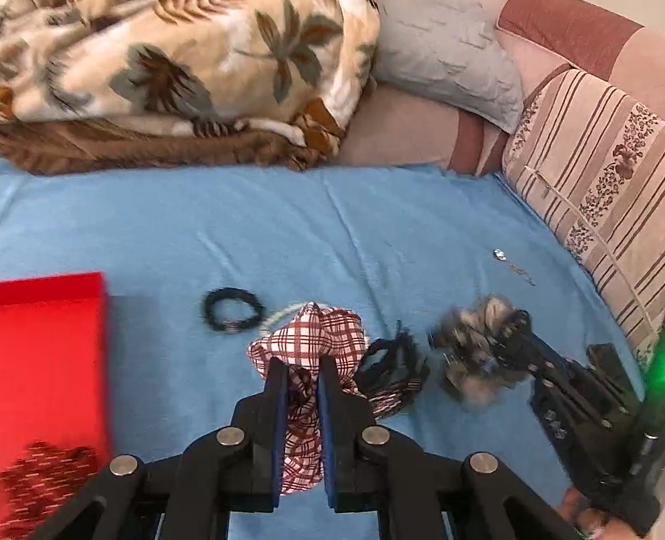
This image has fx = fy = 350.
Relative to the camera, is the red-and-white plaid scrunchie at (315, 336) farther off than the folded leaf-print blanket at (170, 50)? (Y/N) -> N.
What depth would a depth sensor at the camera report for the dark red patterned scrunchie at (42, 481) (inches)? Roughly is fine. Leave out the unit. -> 5
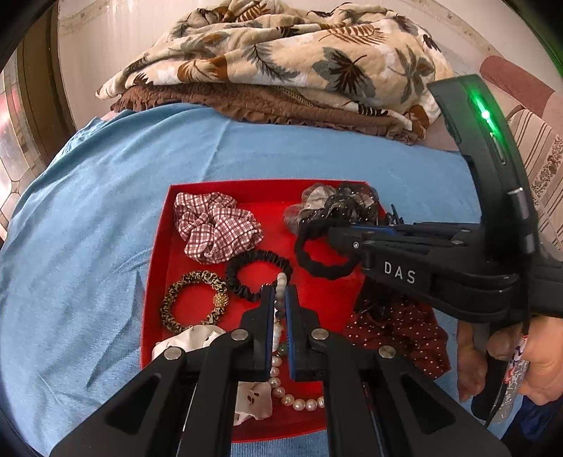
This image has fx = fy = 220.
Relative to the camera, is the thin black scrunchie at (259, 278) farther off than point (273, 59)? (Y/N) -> N.
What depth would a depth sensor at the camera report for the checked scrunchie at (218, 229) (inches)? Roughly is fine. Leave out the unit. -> 7
